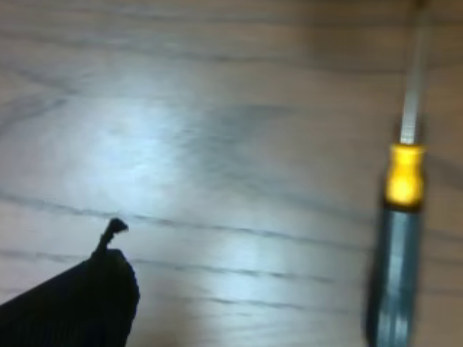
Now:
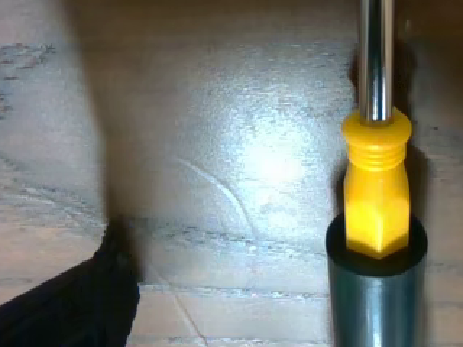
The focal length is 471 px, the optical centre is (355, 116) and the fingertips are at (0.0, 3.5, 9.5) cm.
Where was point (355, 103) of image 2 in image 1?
[393, 139]
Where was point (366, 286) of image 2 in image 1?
[398, 218]
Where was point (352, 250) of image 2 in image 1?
[390, 202]
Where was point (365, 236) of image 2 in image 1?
[398, 195]
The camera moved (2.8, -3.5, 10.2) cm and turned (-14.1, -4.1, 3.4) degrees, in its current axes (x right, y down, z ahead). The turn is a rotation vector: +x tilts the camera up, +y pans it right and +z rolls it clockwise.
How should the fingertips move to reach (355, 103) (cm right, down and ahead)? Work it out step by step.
Same point in image 1: (393, 139)
Lens distortion: small
Corrected for the turn = (393, 139) rotated by (14.1, 4.1, -3.4) degrees = (426, 18)
Shift in y = 18 − 103 = -85 px
Pixels from centre = 18 − 116 = -98 px
Depth = (focal length × move down − pixels from centre × move ahead) ÷ shift = (471 × (-3.5) − (-98) × 10.2) ÷ (-85) = (-1648.5 − (-999.6)) ÷ (-85) = -648.9 ÷ (-85) = 7.6 cm
Right of the camera = (x − centre x) × depth ÷ focal length = (355 − 355) × 7.6 ÷ 471 = 0.0 cm
Down from the camera = (y − centre y) × depth ÷ focal length = (103 − 116) × 7.6 ÷ 471 = -0.2 cm
From the fingertips = (right, down, depth) − fingertips = (0.0, -0.2, 7.6) − (0.0, 3.5, 9.5) = (0.0, -3.7, -1.9) cm
Would the fingertips close on that exact spot? no
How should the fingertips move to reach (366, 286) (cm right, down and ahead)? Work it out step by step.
Same point in image 1: (398, 218)
Lens distortion: small
Corrected for the turn = (398, 218) rotated by (14.1, 4.1, -3.4) degrees = (434, 97)
Shift in y = 97 − 286 = -189 px
Pixels from centre = 97 − 116 = -19 px
Depth = (focal length × move down − pixels from centre × move ahead) ÷ shift = (471 × (-3.5) − (-19) × 10.2) ÷ (-189) = (-1648.5 − (-193.8)) ÷ (-189) = -1454.7 ÷ (-189) = 7.7 cm
Right of the camera = (x − centre x) × depth ÷ focal length = (366 − 355) × 7.7 ÷ 471 = 0.2 cm
Down from the camera = (y − centre y) × depth ÷ focal length = (286 − 116) × 7.7 ÷ 471 = 2.8 cm
From the fingertips = (right, down, depth) − fingertips = (0.2, 2.8, 7.7) − (0.0, 3.5, 9.5) = (0.2, -0.7, -1.8) cm
Would the fingertips close on that exact spot? maybe
